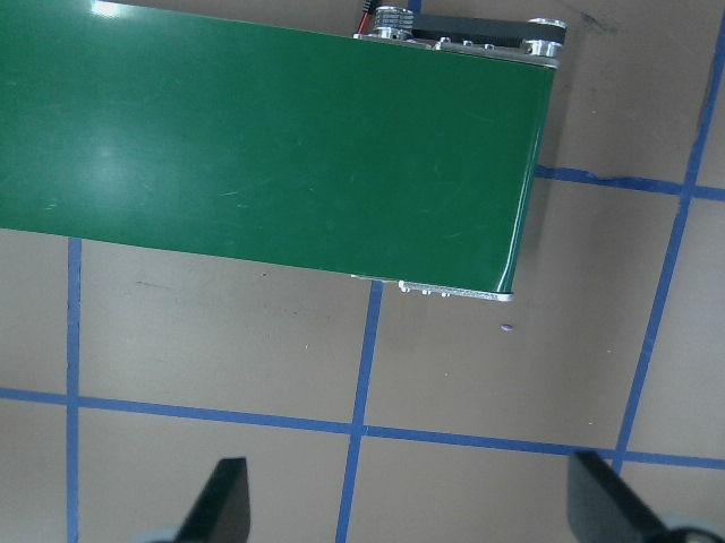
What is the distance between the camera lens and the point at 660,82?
0.41 metres

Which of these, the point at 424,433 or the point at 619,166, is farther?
the point at 424,433

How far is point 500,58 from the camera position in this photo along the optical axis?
337 mm

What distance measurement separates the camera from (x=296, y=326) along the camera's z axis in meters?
0.44

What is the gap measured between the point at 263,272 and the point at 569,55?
29.2 cm

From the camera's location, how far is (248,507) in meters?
0.15

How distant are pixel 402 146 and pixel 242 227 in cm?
12.0

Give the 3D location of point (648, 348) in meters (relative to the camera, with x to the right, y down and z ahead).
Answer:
(0.243, 0.068, 0.452)

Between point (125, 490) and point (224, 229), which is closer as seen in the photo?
point (224, 229)

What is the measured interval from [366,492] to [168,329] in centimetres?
22.7

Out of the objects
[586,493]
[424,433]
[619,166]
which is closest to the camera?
[586,493]

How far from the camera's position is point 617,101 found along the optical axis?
407mm

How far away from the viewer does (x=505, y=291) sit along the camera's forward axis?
1.203ft

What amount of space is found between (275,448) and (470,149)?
0.992ft

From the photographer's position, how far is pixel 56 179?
0.35 meters

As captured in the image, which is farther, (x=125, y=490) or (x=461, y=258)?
(x=125, y=490)

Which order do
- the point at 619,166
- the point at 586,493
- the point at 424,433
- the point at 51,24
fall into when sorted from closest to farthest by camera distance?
the point at 586,493
the point at 51,24
the point at 619,166
the point at 424,433

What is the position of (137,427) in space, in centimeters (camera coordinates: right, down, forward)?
(-19.9, 13.6, 45.4)

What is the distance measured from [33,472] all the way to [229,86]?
382 mm

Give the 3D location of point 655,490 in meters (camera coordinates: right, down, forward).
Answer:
(0.266, 0.203, 0.482)

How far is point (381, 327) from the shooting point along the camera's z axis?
440mm

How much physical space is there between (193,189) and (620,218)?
33.2 cm

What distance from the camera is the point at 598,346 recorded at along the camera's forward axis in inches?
17.72
